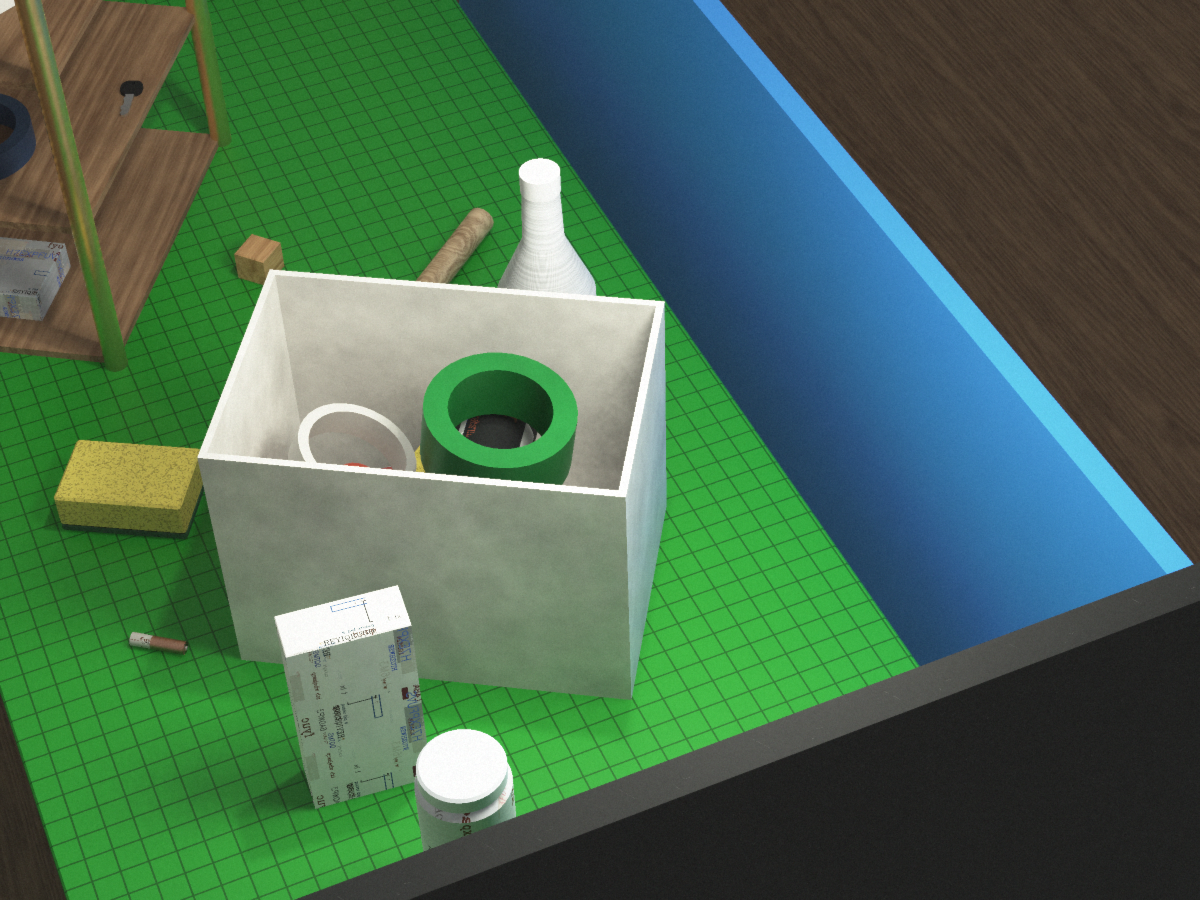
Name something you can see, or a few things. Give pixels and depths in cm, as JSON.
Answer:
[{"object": "battery", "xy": [158, 643], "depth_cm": 174.2}, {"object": "box", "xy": [354, 694], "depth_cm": 156.7}]

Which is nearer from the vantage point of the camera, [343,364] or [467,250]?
[343,364]

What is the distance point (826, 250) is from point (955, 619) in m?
0.312

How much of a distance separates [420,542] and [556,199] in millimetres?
274

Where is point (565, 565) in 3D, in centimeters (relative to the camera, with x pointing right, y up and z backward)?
(-2.4, -8.1, -160.6)

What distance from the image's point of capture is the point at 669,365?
195.7 centimetres

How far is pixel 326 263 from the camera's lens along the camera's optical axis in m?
2.063

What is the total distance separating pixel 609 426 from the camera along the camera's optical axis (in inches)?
70.03

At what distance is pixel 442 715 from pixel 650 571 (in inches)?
7.76

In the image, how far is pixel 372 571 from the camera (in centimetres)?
164.3

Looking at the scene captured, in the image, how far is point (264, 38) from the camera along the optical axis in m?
2.311

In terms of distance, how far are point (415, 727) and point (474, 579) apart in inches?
4.44

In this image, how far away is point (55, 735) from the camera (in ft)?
5.559

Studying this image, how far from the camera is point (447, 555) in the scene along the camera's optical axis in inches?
63.68

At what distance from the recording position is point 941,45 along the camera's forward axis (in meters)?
3.594

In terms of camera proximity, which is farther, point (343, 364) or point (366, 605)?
point (343, 364)

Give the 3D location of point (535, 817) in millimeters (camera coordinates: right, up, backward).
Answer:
(-28, -158, -981)

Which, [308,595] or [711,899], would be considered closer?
[711,899]
